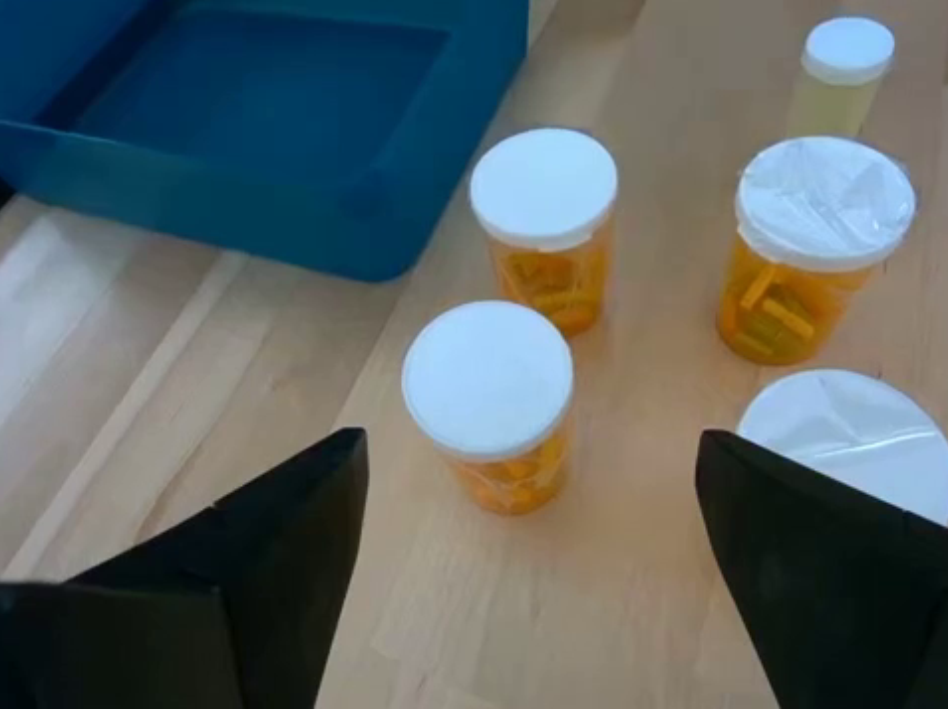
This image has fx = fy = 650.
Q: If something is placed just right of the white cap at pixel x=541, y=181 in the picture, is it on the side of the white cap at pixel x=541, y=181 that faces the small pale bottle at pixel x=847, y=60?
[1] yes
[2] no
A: [1] yes
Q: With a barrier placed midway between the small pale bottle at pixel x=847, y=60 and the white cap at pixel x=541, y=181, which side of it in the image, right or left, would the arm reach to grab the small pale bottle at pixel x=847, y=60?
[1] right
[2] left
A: [1] right
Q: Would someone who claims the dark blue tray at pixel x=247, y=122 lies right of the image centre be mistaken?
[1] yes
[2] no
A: [1] yes
